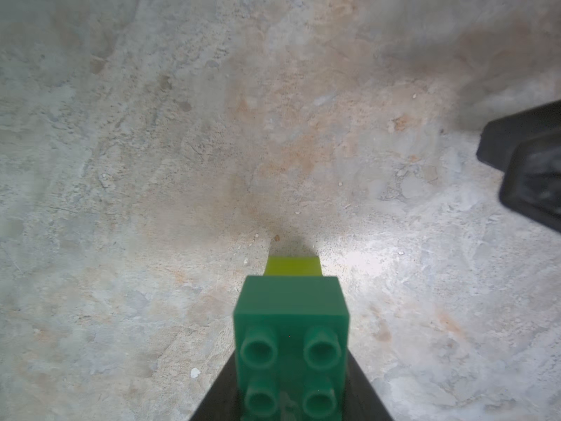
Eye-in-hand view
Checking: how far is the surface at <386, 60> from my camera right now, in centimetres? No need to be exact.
10
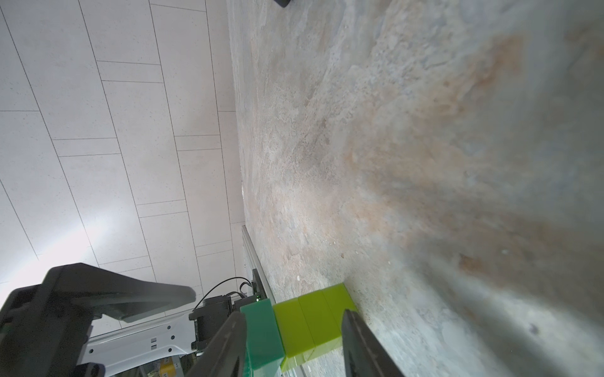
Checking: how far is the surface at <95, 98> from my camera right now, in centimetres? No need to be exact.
52
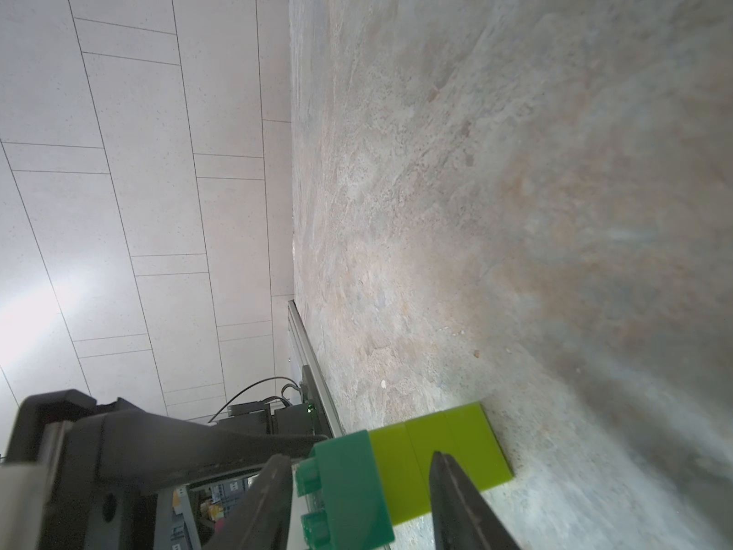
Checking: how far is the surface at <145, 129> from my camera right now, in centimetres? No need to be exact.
53
